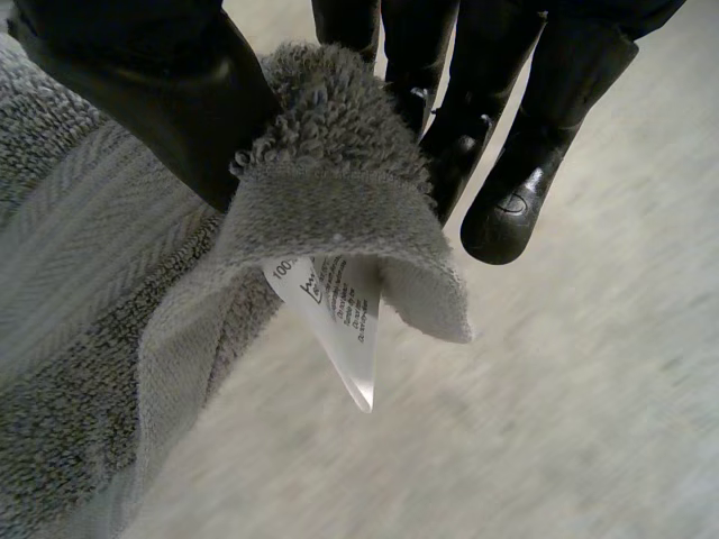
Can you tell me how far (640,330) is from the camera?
0.57 metres

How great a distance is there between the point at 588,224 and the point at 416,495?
426 mm

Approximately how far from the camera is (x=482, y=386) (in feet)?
1.84

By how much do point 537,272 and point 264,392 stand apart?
390 mm

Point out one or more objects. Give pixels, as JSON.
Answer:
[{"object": "white label", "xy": [338, 316]}, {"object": "towel", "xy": [91, 338]}]

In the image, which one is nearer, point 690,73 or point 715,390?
point 715,390

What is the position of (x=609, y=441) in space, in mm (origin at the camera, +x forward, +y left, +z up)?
(537, -311, -216)

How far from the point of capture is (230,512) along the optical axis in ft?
1.62

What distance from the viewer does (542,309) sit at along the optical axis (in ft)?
1.91

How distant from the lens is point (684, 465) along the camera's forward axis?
0.53 m

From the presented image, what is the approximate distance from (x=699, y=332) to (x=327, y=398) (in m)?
0.49

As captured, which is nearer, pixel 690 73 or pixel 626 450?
pixel 626 450

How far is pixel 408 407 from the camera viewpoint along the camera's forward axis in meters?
0.55

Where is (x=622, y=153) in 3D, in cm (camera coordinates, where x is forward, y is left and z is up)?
(64.4, -39.3, 16.5)

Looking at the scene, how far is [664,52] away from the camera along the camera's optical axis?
0.69 metres

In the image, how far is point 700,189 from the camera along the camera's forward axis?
0.63 metres

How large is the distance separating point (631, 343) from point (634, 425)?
10.2 cm
